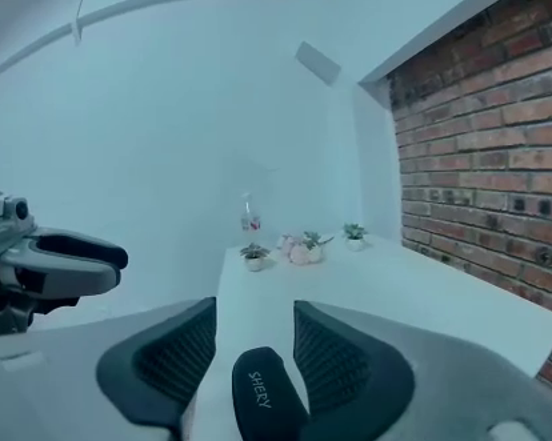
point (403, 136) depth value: 0.764 m
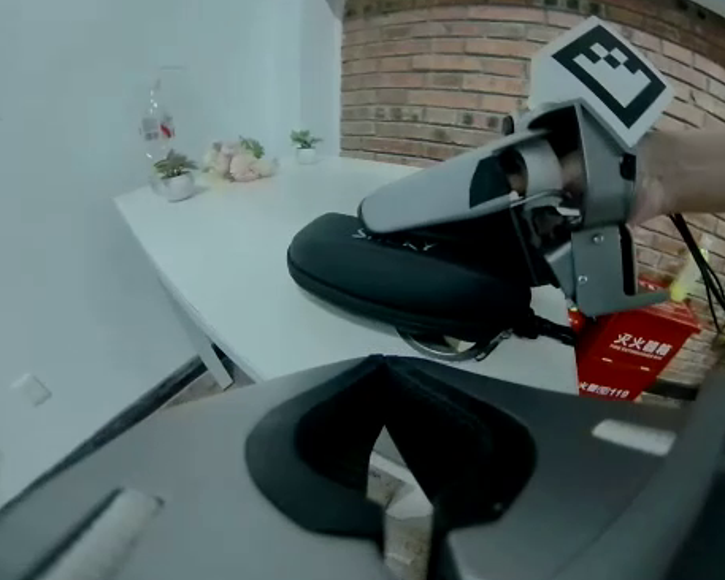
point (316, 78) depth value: 0.628 m
